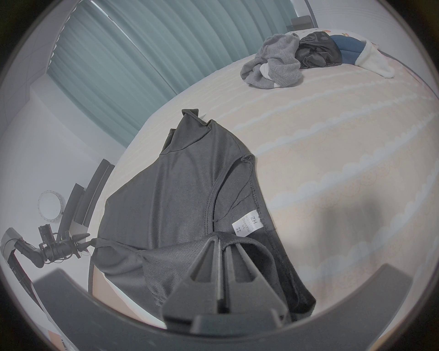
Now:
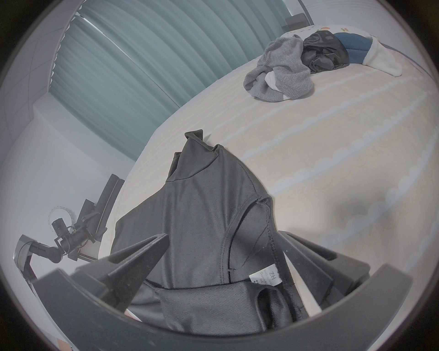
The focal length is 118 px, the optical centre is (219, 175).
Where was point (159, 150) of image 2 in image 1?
[154, 131]
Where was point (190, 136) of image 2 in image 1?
[186, 112]
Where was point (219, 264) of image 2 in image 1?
[204, 216]
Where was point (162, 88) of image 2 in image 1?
[161, 75]
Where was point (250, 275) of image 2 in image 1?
[233, 223]
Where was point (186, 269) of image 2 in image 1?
[173, 227]
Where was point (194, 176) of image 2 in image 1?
[187, 147]
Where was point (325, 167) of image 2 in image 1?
[303, 135]
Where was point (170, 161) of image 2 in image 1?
[165, 138]
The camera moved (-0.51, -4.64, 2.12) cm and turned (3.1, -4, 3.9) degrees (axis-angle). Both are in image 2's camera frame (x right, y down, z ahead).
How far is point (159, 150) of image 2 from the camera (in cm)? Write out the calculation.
Match in image 1: (154, 131)
Lens distortion: too large to triangulate
Depth by eye ≈ 57.5 cm
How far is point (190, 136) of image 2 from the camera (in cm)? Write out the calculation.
Match in image 1: (186, 112)
Lens distortion: too large to triangulate
Depth by eye ≈ 24.9 cm
